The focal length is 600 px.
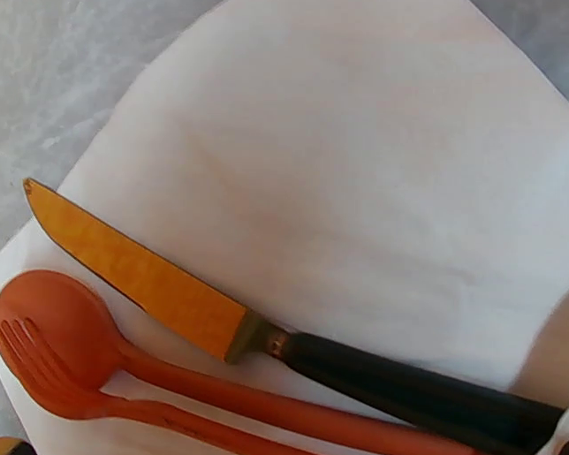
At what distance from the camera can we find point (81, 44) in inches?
7.33

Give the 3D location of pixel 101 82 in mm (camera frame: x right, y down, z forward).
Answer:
(-59, -46, 180)

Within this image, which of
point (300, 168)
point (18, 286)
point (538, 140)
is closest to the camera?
point (538, 140)

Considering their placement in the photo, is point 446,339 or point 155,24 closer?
point 446,339

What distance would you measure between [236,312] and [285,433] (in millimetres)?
33

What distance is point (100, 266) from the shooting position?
172mm

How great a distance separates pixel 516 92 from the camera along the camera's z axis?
12.2 cm

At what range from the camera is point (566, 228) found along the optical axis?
0.381 feet

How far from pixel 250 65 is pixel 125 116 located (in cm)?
4.4

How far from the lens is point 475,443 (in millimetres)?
115

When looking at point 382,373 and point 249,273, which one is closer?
point 382,373

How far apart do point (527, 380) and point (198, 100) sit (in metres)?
0.112

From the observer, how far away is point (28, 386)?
0.538 ft

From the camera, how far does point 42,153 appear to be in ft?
0.627

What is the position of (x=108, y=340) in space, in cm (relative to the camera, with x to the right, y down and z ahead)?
(-5.0, 3.3, 16.3)

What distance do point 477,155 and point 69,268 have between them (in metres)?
0.127

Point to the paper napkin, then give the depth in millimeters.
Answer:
(366, 130), 138 millimeters

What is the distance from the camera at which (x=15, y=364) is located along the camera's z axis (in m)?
0.165
